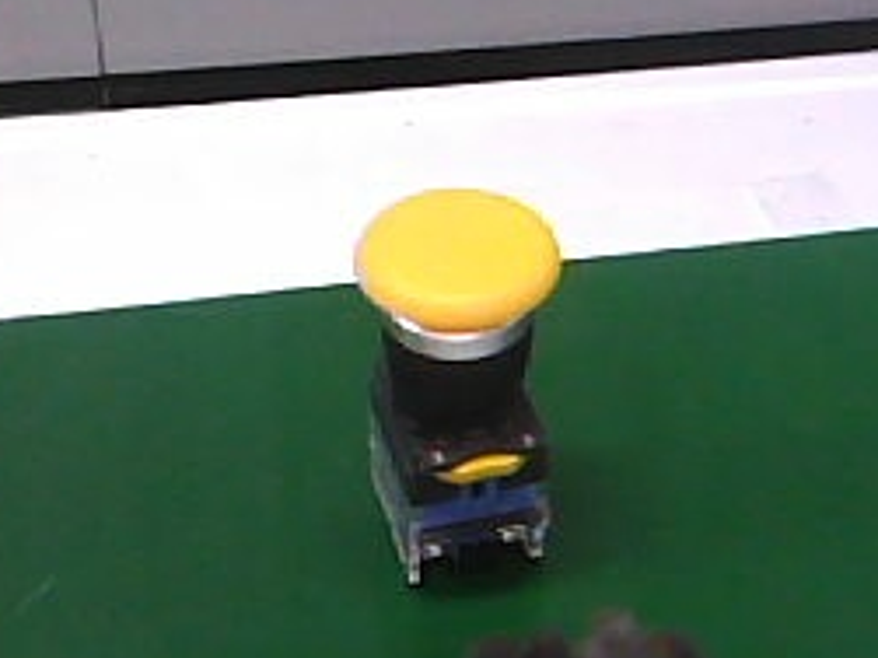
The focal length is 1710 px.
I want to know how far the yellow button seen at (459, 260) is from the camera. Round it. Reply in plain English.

From the viewpoint of this photo, the yellow button seen at (459, 260) is 0.31 metres away.

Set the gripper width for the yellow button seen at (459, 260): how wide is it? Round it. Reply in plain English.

The span of the yellow button seen at (459, 260) from edge to edge is 0.04 metres.

